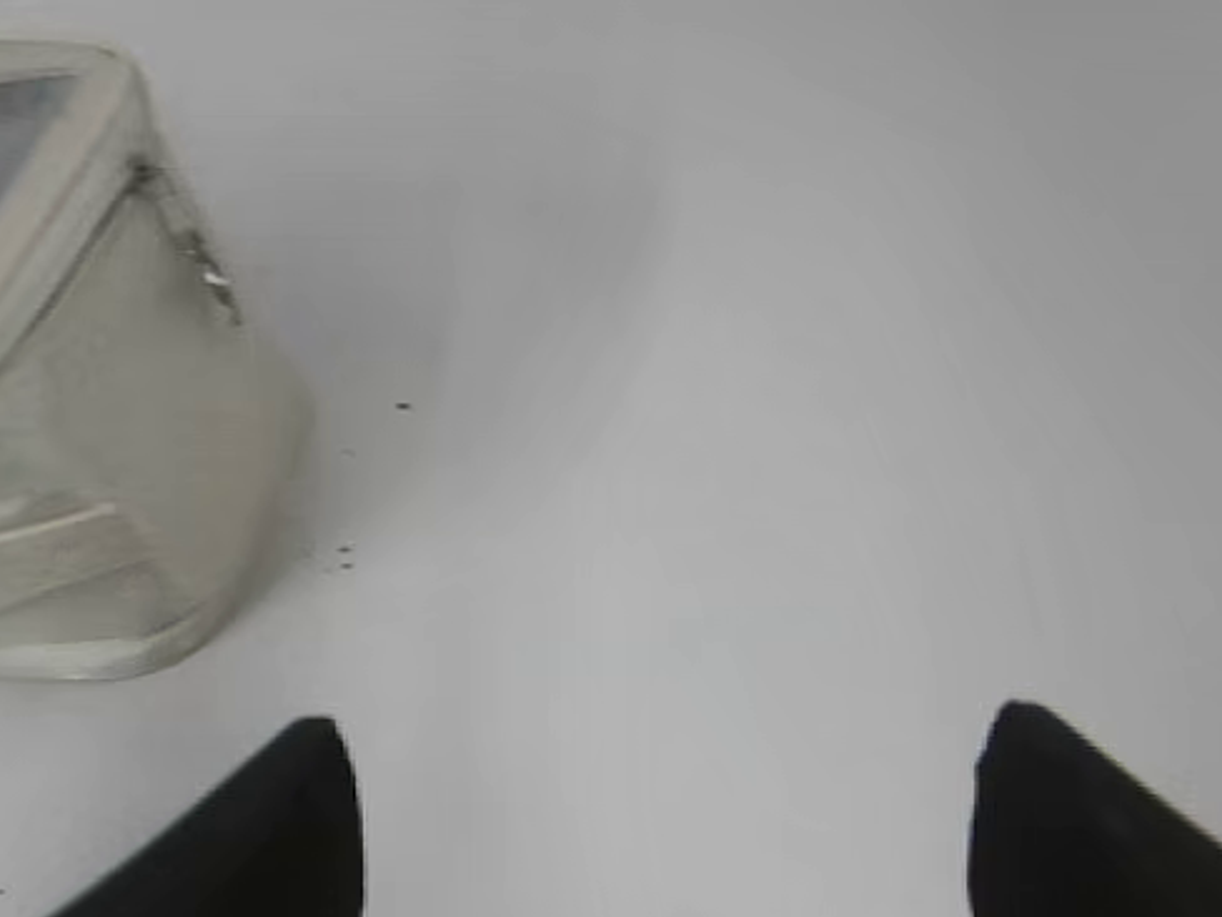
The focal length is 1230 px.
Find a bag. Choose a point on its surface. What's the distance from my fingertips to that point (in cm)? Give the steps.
Where the fingertips would meet: pixel (669, 813), depth ≈ 12.1 cm
Bag: pixel (88, 427), depth ≈ 33.4 cm
Ahead = object depth − fingertip depth = 33.4 − 12.1 = 21.3 cm
Right of the fingertips ≈ -15.9 cm
Down from the fingertips ≈ -6.0 cm
Straight-line distance = √(ahead² + right² + down²) = √(21.3² + (-15.9)² + (-6.0)²) = 27.2 cm
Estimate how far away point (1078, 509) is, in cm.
41.0
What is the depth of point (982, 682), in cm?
38.0
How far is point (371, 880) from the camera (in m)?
0.365
